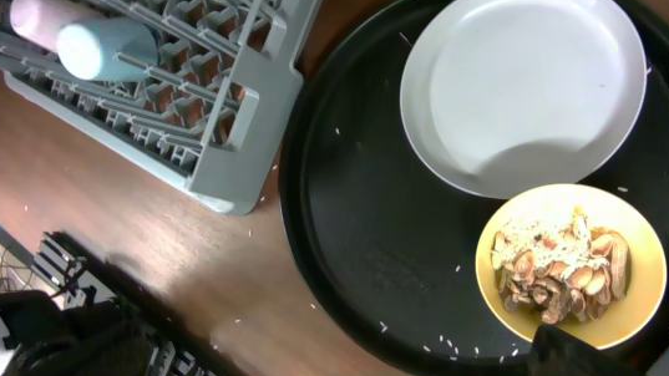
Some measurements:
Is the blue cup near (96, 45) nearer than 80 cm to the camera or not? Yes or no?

yes

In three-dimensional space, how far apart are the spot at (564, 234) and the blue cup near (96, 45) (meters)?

Somewhere around 0.49 m.

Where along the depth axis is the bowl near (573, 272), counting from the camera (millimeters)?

Estimated at 311 mm.

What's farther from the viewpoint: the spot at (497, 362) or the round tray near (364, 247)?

I'd go with the round tray near (364, 247).

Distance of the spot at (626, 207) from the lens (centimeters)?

28 cm from the camera.

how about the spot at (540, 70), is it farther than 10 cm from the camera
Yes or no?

yes

